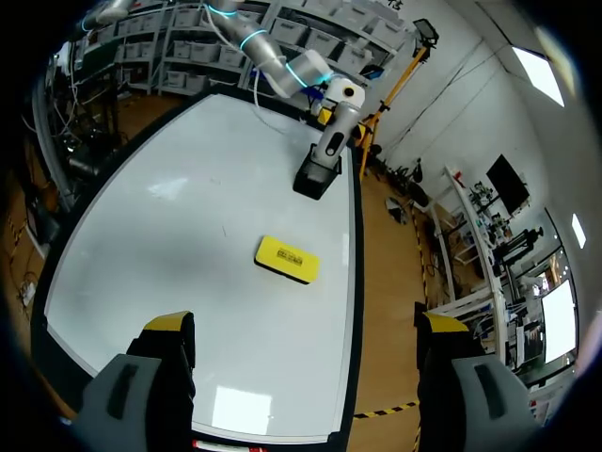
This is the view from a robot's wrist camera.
**Question:** Which is nearer to us in this shot, pixel [267, 235] or pixel [335, 66]?
**Answer:** Pixel [267, 235].

**Question:** Please report the distance between the lens and pixel [335, 99]. Round it.
**Answer:** 14 inches.

**Question:** Find the depth of pixel [241, 298]. Round it.
**Answer:** 11 inches.

**Question:** Could you check which is nearer to the camera, pixel [157, 304] or pixel [216, 130]?
**Answer:** Pixel [157, 304].

